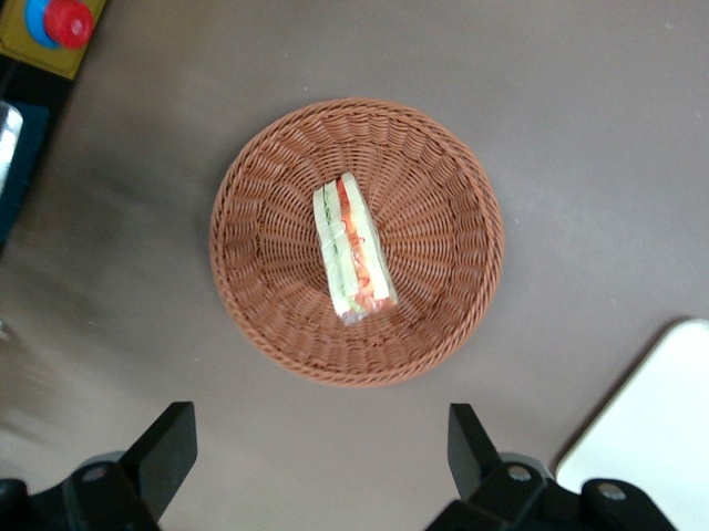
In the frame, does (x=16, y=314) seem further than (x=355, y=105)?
Yes

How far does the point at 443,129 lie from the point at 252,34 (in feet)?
0.729

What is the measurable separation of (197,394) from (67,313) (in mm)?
185

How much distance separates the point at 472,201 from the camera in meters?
0.421

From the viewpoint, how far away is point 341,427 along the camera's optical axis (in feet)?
1.757

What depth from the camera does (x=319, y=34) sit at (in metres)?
0.435

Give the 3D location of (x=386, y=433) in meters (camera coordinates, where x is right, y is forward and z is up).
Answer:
(0.036, 0.534, -0.202)

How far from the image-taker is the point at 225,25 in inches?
17.23

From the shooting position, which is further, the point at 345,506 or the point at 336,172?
the point at 345,506

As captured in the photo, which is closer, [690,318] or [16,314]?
[690,318]

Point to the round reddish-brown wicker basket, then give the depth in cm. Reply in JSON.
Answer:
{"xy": [443, 288], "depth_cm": 47.4}

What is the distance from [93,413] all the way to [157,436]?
1.728 ft

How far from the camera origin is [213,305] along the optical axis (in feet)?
1.662

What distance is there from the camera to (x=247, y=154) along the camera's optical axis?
0.417 m

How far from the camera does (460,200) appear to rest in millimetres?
437

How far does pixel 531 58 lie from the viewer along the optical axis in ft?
1.413

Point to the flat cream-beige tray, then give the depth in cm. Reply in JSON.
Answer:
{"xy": [654, 420], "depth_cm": 50.8}

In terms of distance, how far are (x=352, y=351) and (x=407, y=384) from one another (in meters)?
0.087

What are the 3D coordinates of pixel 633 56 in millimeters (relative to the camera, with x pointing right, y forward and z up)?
(275, 426, 214)
